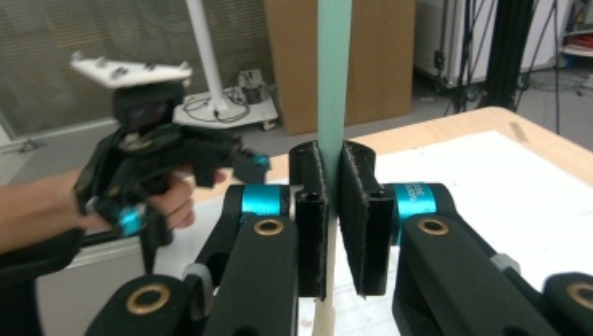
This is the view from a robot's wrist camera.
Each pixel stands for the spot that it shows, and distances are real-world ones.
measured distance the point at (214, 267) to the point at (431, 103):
2.29 meters
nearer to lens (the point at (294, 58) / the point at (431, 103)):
the point at (294, 58)
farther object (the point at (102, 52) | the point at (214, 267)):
the point at (102, 52)
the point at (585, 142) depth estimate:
1.72 meters
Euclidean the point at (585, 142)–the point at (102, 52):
2.83 meters
